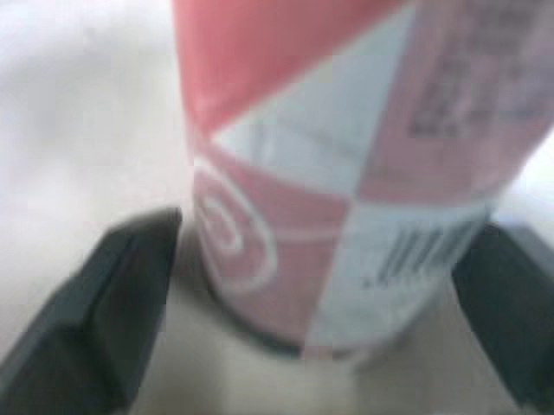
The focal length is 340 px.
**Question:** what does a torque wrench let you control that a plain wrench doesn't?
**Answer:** How tightly a fastener is turned

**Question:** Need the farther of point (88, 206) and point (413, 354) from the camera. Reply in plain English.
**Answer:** Seen from the camera, of point (88, 206) and point (413, 354) the further one is point (88, 206).

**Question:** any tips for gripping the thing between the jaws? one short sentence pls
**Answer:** Close the jaws evenly on both sides and squeeze gently so it doesn't dent or slip.

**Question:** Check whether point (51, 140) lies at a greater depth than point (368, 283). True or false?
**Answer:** true

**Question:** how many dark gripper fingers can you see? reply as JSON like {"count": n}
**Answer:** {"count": 2}

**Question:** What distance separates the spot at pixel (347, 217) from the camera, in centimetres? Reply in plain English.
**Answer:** From the look of it, the spot at pixel (347, 217) is 5.8 centimetres from the camera.

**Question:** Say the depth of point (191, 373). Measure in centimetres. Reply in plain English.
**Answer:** The distance between the lens and point (191, 373) is 7.2 centimetres.

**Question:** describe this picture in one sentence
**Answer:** A blurry close-up of a red and white cylindrical container with printed markings, sitting between two dark gripper fingers over a pale surface.

